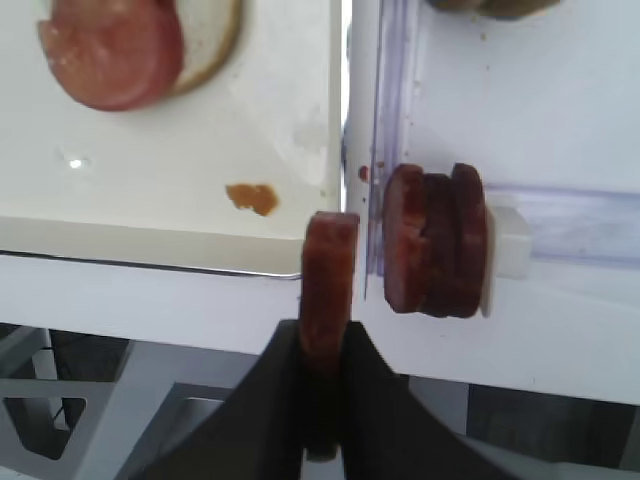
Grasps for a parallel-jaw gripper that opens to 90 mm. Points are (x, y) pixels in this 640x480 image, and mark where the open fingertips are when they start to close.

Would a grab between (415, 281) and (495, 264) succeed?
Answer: No

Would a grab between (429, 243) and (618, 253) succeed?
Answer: No

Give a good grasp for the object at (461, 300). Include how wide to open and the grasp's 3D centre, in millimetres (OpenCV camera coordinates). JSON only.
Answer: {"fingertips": [[364, 229], [550, 242]], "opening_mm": 74, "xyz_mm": [54, 4, 201]}

